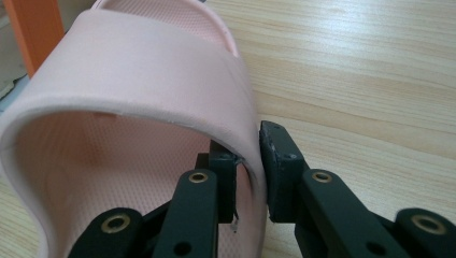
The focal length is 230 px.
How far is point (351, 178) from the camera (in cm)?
13.5
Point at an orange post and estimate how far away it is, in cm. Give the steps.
Location: (33, 14)
Edge pixels: (16, 38), (61, 23)
Apparent size = √((61 − 16)² + (38 − 23)²) = 47 px
True size ≈ 3.1 cm
Distance from the camera = focal length × true size ÷ apparent size = 230 × 3.1 ÷ 47 = 15.2 cm
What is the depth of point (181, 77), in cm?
8.1
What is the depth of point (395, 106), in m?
0.15
